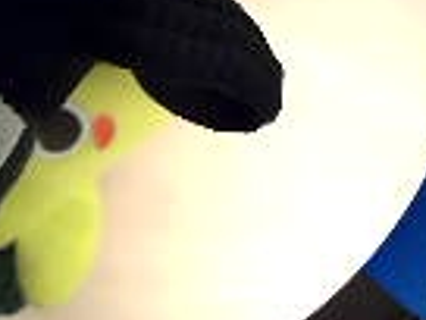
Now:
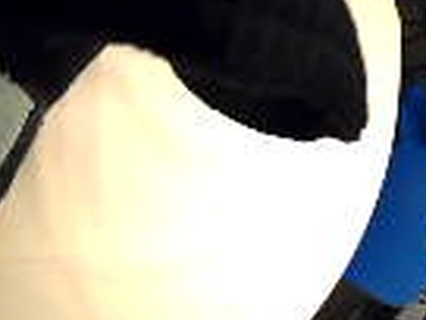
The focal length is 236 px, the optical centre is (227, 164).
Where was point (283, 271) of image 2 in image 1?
[329, 71]
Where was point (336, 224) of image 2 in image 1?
[408, 72]
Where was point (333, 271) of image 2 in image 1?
[400, 172]
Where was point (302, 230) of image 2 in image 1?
[361, 20]
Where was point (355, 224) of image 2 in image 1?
out of view
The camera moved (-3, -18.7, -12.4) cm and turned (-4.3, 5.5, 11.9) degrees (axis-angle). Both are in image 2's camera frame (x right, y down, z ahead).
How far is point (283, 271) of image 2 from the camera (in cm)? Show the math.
Match in image 1: (329, 71)
Lens distortion: too large to triangulate
Depth ~ 24.2 cm
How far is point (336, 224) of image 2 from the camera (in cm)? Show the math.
Match in image 1: (408, 72)
Lens distortion: too large to triangulate
Depth ~ 27.9 cm
